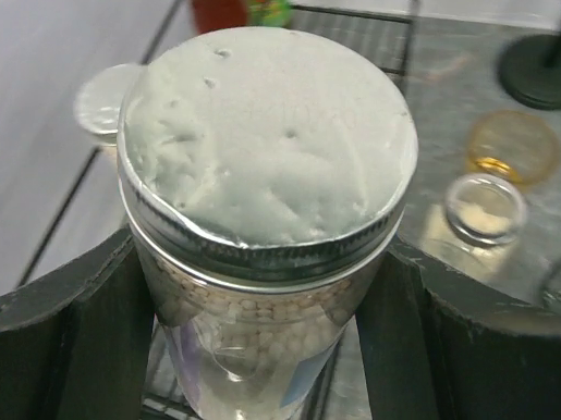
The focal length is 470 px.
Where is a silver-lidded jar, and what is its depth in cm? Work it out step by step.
Location: (267, 132)
Endpoints: (130, 223), (398, 223)
Size in pixels = 398 - 130 = 268 px
Actual size ≈ 4.9 cm
Distance from the camera = focal length · actual size / size in pixels = 470 · 4.9 / 268 = 8.6 cm
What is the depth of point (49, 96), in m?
0.48
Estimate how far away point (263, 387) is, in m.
0.12
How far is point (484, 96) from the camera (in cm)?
59.9
